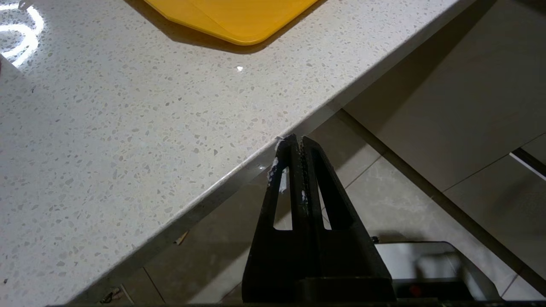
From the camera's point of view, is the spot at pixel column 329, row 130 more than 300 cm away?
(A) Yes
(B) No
(B)

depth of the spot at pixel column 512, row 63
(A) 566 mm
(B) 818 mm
(A)

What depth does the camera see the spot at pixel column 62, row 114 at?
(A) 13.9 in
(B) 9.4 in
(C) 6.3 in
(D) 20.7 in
(B)

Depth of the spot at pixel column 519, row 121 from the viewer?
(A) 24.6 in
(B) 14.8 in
(A)

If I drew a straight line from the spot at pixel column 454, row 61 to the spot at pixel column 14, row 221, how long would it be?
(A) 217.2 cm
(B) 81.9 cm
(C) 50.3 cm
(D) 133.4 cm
(B)

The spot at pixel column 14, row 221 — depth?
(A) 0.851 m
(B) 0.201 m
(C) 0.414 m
(B)

